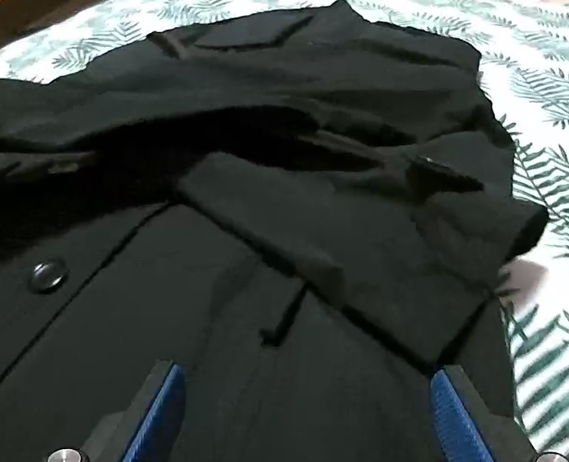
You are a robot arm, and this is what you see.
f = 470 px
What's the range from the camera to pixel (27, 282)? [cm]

It's about 22.0 cm away.

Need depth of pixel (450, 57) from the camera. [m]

0.390 m from the camera.

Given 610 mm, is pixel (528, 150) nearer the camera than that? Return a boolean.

true

